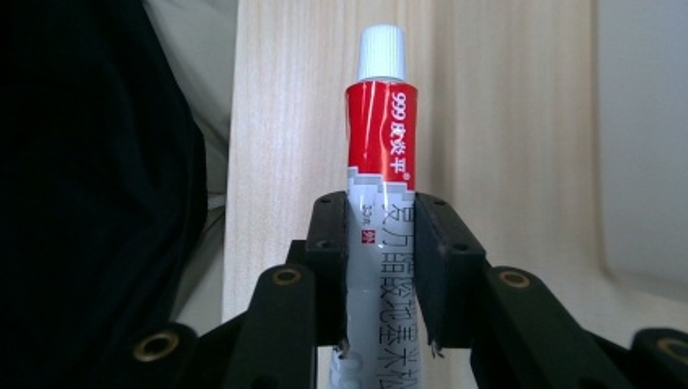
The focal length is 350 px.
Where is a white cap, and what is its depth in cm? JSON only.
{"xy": [383, 54], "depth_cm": 10.9}
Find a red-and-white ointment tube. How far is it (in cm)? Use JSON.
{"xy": [378, 363], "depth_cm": 9.0}
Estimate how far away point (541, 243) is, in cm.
15.2
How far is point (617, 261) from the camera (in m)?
0.14
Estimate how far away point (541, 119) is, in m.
0.16
